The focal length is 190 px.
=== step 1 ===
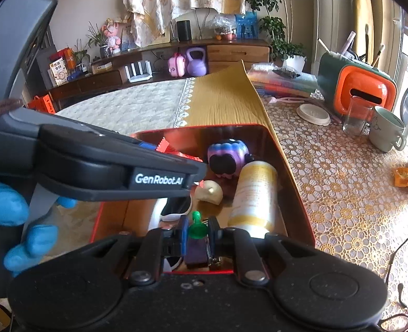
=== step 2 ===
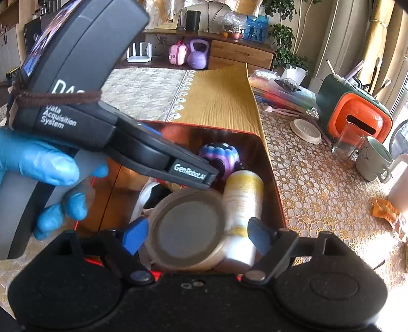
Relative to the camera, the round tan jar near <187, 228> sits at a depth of 12.8cm.
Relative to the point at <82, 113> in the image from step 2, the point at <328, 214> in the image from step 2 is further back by 17.9cm.
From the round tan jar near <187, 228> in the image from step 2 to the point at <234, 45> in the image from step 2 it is 156.1cm.
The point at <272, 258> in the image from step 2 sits 6.5cm from the camera.
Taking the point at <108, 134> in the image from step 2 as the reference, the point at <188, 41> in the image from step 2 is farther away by 135.2cm.
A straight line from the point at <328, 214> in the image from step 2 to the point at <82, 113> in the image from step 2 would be 31.9cm long.
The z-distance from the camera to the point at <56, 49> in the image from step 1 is 163.9cm.
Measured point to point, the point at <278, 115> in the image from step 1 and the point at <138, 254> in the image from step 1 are 39.6cm apart.
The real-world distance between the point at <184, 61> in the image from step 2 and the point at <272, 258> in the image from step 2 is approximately 174.0cm.
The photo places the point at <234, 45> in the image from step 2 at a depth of 130.3cm.
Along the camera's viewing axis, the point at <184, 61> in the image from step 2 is 151.1cm out.
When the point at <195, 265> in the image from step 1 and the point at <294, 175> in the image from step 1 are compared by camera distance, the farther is the point at <294, 175> in the image from step 1.
